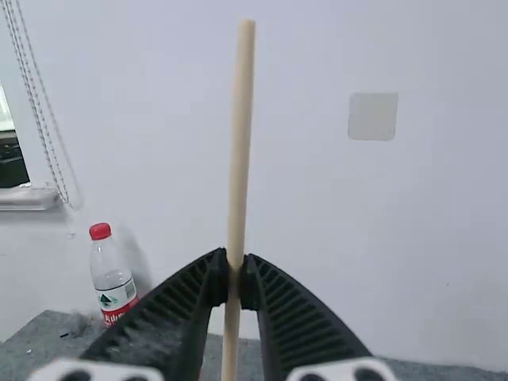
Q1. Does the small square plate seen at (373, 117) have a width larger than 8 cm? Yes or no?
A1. No.

